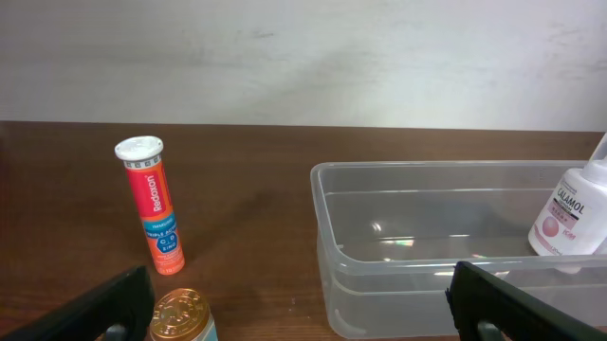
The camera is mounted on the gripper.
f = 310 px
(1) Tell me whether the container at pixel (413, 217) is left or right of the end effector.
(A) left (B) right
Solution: (B)
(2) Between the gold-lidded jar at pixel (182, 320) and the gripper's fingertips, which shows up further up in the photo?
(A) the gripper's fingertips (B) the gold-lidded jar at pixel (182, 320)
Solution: (A)
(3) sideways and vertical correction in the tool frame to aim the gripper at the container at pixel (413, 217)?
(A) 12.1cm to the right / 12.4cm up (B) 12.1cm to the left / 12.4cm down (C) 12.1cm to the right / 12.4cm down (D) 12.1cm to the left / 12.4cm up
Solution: (C)
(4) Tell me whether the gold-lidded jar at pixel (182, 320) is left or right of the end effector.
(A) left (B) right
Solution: (A)
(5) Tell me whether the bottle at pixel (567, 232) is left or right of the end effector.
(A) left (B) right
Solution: (B)
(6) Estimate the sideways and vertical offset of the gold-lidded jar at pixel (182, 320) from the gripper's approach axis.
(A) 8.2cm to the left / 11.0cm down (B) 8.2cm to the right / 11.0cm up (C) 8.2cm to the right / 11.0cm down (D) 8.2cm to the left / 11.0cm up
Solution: (A)
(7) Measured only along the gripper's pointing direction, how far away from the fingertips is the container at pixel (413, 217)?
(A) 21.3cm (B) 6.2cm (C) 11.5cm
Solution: (A)
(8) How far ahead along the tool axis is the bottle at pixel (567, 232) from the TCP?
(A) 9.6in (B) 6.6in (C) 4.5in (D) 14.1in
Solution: (B)
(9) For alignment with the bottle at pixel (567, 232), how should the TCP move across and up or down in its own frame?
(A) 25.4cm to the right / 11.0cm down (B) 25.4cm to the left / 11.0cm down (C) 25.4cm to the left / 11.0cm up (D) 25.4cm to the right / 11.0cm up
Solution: (A)
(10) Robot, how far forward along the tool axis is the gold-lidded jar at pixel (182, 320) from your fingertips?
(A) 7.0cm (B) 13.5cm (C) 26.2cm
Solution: (A)
